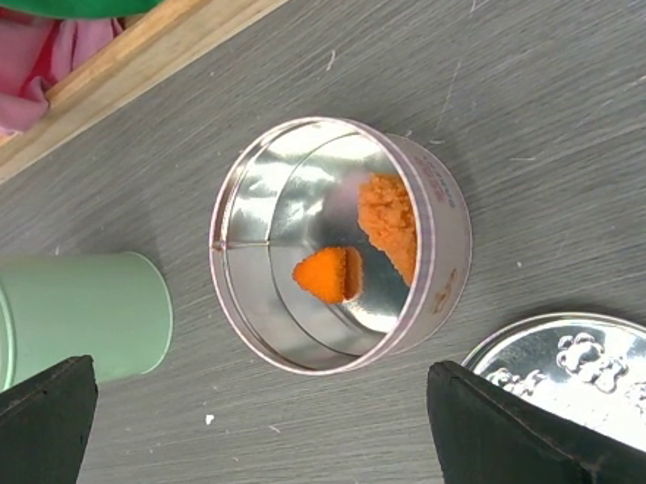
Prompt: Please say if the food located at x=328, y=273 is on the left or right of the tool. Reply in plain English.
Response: Easy: right.

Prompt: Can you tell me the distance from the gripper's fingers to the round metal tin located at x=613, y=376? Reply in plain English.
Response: Around 8.2 inches, I'd say.

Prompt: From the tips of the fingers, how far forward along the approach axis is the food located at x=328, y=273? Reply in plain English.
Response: 5.9 inches or so.

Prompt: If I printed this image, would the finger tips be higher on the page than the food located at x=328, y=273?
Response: No.

